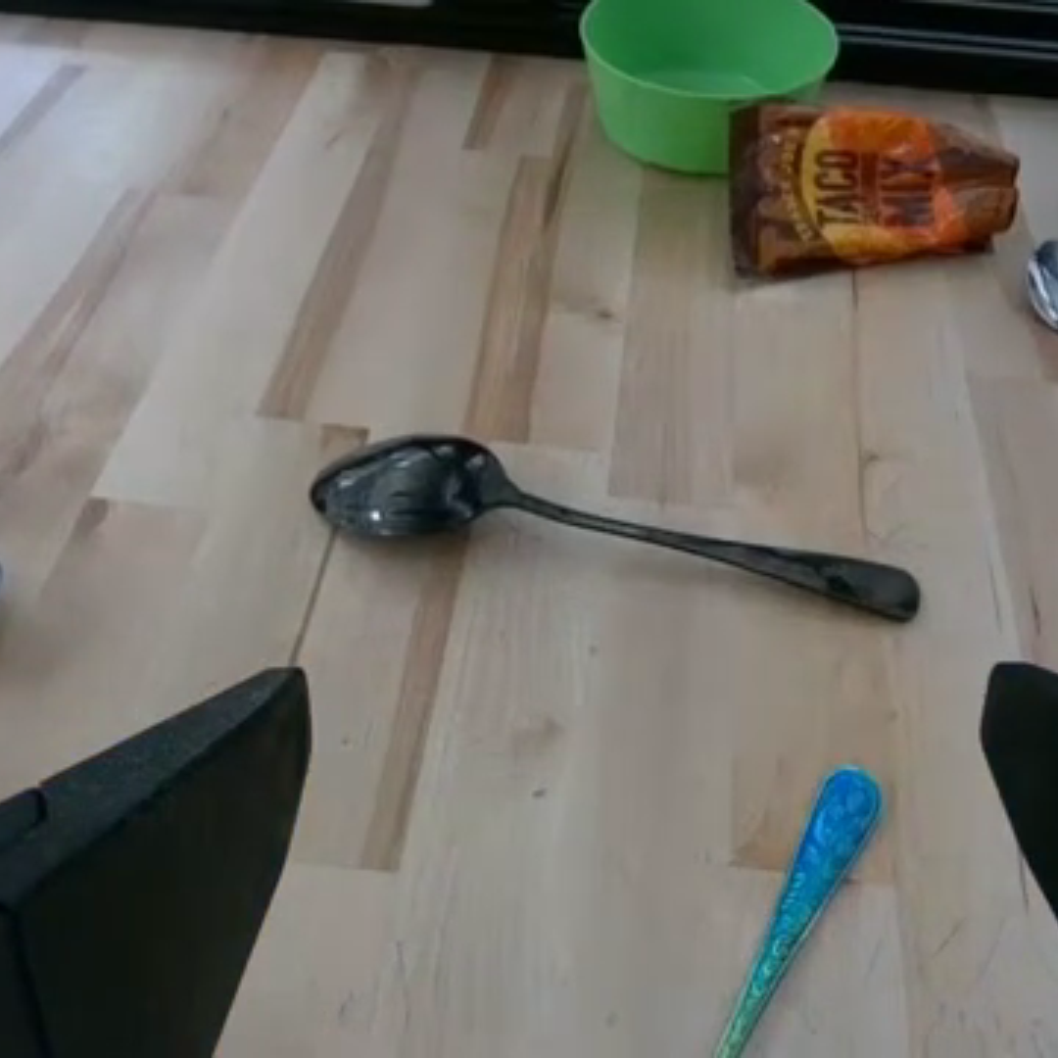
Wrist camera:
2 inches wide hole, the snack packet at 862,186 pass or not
No
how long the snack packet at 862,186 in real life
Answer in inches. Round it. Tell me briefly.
The estimated length of the snack packet at 862,186 is 5 inches.
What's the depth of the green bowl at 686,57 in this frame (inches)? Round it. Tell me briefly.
The estimated depth of the green bowl at 686,57 from the camera is 19 inches.
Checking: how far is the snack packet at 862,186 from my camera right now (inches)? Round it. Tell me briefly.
Measured from the camera, the snack packet at 862,186 is 16 inches away.
